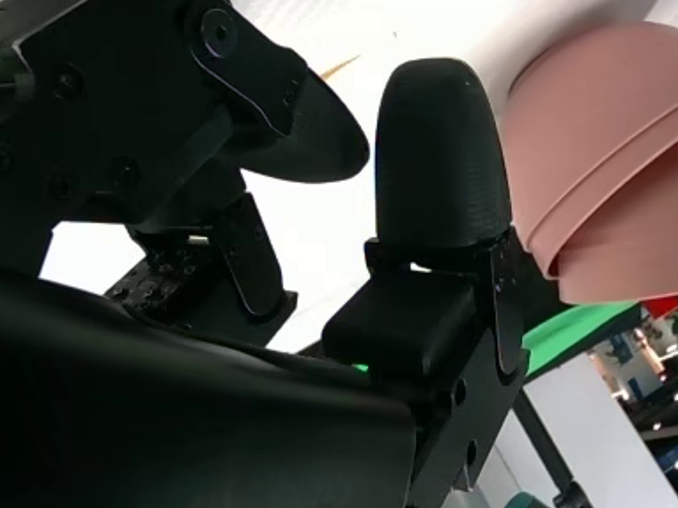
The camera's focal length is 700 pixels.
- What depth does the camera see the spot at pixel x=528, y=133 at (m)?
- 0.301 m
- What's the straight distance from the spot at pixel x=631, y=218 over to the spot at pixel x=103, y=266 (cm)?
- 20.4 cm
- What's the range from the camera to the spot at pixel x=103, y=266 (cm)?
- 24.9 cm
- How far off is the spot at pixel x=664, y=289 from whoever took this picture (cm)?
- 26.9 cm
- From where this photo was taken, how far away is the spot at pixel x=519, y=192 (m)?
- 0.310 m
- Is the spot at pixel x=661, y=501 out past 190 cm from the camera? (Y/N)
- N
